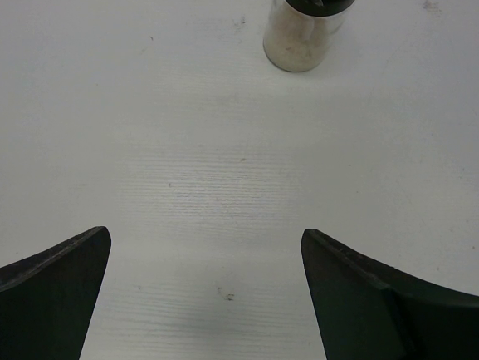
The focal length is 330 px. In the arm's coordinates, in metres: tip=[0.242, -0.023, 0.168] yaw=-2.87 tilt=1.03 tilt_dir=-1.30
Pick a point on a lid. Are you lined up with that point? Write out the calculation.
Lid: pixel (330, 5)
Going straight down, the gripper lands at: (211, 240)
Error right in the picture ≈ 0.085 m
Error up in the picture ≈ 0.162 m
Picture right, in the arm's axes = (cos(yaw), sin(yaw)) = (cos(-2.87), sin(-2.87)) = (-0.963, -0.268)
Picture up, in the arm's axes = (-sin(yaw), cos(yaw)) = (0.268, -0.963)
Move = error right * picture right + error up * picture up = 0.085 * (-0.963, -0.268) + 0.162 * (0.268, -0.963) = (-0.038, -0.179) m
Goal = tip + move = (0.242, -0.023) + (-0.038, -0.179) = (0.204, -0.202) m
Distance to move = sqrt((-0.038)^2 + (-0.179)^2) = 0.183 m
Lined up (within 0.02 m)? 0.183 >= 0.02, so no
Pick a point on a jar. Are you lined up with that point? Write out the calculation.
Jar: pixel (305, 19)
Going straight down, the gripper lands at: (211, 240)
Error right in the picture ≈ 0.072 m
Error up in the picture ≈ 0.165 m
Picture right, in the arm's axes = (cos(yaw), sin(yaw)) = (cos(-2.87), sin(-2.87)) = (-0.963, -0.268)
Picture up, in the arm's axes = (-sin(yaw), cos(yaw)) = (0.268, -0.963)
Move = error right * picture right + error up * picture up = 0.072 * (-0.963, -0.268) + 0.165 * (0.268, -0.963) = (-0.025, -0.178) m
Goal = tip + move = (0.242, -0.023) + (-0.025, -0.178) = (0.217, -0.201) m
Distance to move = sqrt((-0.025)^2 + (-0.178)^2) = 0.180 m
Lined up (within 0.02 m)? 0.180 >= 0.02, so no
